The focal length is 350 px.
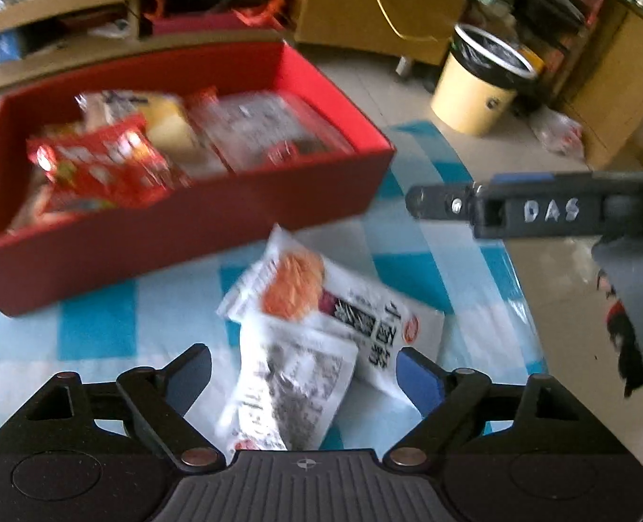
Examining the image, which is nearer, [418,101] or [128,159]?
[128,159]

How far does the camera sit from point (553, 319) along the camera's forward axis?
673 millimetres

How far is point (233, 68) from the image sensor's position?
0.302m

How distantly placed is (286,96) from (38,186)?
0.219m

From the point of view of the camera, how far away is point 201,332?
0.200 metres

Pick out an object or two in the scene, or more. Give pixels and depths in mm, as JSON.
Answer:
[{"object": "red box", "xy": [165, 230], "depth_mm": 185}, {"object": "checked cloth", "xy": [89, 330], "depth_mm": 180}]

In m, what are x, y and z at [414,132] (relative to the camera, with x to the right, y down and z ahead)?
(0.111, -0.152, 0.391)

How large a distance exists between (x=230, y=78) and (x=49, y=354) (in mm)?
289

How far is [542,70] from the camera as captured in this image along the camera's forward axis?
1.099m

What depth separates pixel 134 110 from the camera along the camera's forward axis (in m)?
0.229

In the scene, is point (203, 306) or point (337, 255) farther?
point (337, 255)

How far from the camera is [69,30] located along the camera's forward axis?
2.142 ft

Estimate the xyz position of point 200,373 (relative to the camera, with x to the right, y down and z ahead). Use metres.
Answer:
(-0.045, 0.042, 0.121)

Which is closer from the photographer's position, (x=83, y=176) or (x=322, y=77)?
(x=83, y=176)

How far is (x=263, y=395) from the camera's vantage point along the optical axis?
0.171m

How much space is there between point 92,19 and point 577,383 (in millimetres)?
1531

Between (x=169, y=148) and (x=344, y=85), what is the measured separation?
863 mm

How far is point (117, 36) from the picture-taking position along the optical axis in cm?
67.3
